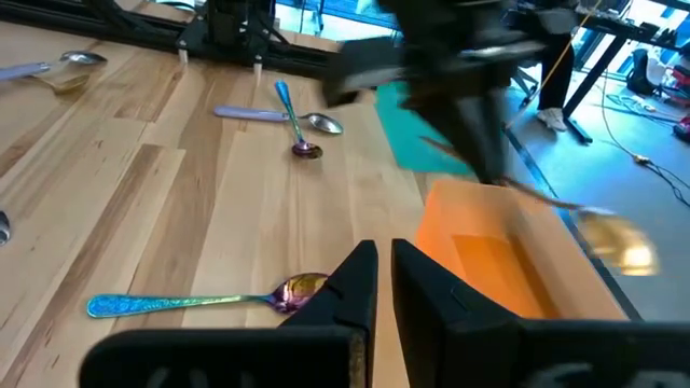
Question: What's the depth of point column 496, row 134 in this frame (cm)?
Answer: 22.6 centimetres

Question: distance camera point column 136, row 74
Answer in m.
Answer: 0.457 metres

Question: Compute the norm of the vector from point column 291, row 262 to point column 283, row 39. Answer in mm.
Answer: 420 millimetres

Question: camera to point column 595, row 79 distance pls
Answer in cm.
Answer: 280.3 centimetres

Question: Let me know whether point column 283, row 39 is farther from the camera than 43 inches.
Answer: No

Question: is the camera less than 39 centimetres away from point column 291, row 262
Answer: Yes

